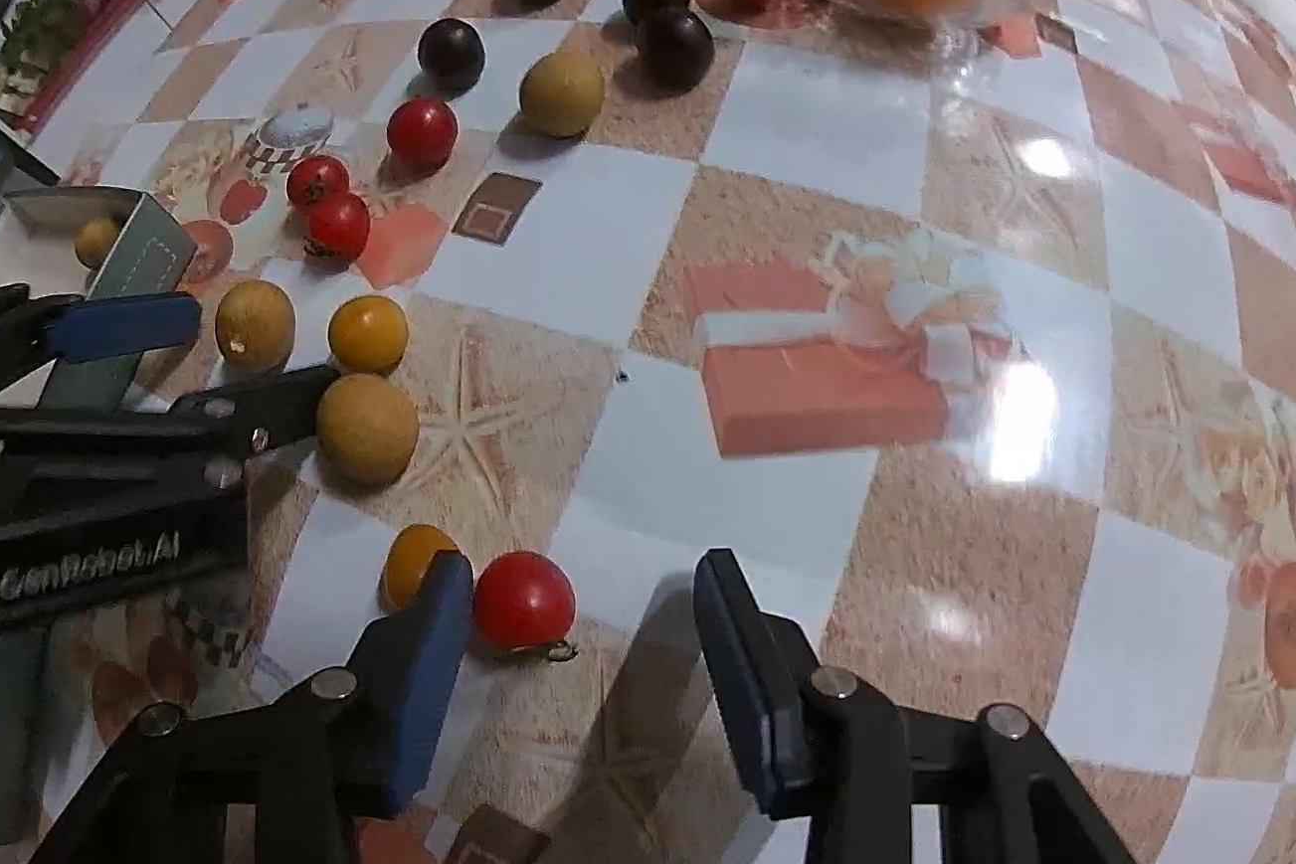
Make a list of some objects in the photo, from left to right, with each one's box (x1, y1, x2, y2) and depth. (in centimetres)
- brown round fruit: [74, 215, 121, 269]; 19.3 cm
- red cherry tomato: [286, 154, 350, 212]; 17.5 cm
- red cherry tomato: [304, 192, 370, 262]; 16.9 cm
- orange fruit: [327, 294, 409, 373]; 15.2 cm
- orange fruit: [381, 524, 461, 609]; 12.9 cm
- red cherry tomato: [387, 96, 459, 171]; 17.3 cm
- red cherry tomato: [472, 551, 575, 657]; 12.0 cm
- brown round fruit: [519, 50, 605, 138]; 16.2 cm

